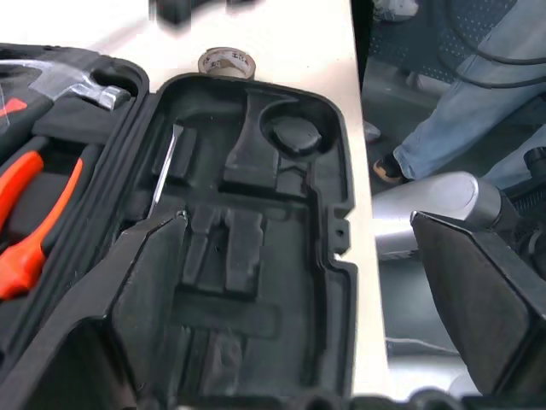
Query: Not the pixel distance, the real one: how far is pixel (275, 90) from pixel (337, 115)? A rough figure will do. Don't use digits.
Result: Five centimetres.
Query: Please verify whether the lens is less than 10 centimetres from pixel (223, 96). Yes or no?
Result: No.
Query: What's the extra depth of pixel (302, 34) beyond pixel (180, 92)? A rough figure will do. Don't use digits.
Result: Nine centimetres.
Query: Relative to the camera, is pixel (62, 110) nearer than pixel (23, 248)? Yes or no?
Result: No.
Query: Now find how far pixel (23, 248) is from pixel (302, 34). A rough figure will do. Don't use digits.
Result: Thirty centimetres.
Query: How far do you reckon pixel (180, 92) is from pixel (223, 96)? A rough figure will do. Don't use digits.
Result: Three centimetres.
